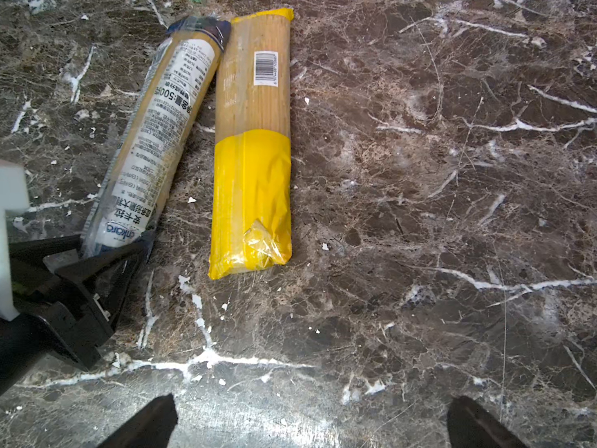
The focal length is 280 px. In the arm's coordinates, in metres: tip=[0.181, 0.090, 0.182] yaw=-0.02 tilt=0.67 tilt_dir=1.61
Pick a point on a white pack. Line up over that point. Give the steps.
White pack: pixel (158, 127)
Spot straight below the gripper: (315, 349)
Offset right in the picture ≈ -0.146 m
Offset up in the picture ≈ 0.194 m
Picture right, in the arm's axes = (cos(yaw), sin(yaw)) = (cos(-0.02), sin(-0.02)) = (1.000, -0.020)
Picture up, in the arm's axes = (-sin(yaw), cos(yaw)) = (0.020, 1.000)
Move = offset right × picture right + offset up × picture up = -0.146 × (1.000, -0.020) + 0.194 × (0.020, 1.000) = (-0.142, 0.197) m
New position = tip + move = (0.181, 0.090) + (-0.142, 0.197) = (0.039, 0.287) m
Length of the move = √((-0.142)² + 0.197²) = 0.243 m
Lined up before the move (within 0.02 m)? 0.243 ≥ 0.02, so no
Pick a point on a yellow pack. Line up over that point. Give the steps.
Yellow pack: pixel (252, 170)
Spot straight below the gripper: (315, 349)
Offset right in the picture ≈ -0.057 m
Offset up in the picture ≈ 0.155 m
Picture right, in the arm's axes = (cos(yaw), sin(yaw)) = (cos(-0.02), sin(-0.02)) = (1.000, -0.020)
Picture up, in the arm's axes = (-sin(yaw), cos(yaw)) = (0.020, 1.000)
Move = offset right × picture right + offset up × picture up = -0.057 × (1.000, -0.020) + 0.155 × (0.020, 1.000) = (-0.054, 0.156) m
New position = tip + move = (0.181, 0.090) + (-0.054, 0.156) = (0.127, 0.246) m
Length of the move = √((-0.054)² + 0.156²) = 0.165 m
Lined up before the move (within 0.02 m)? 0.165 ≥ 0.02, so no
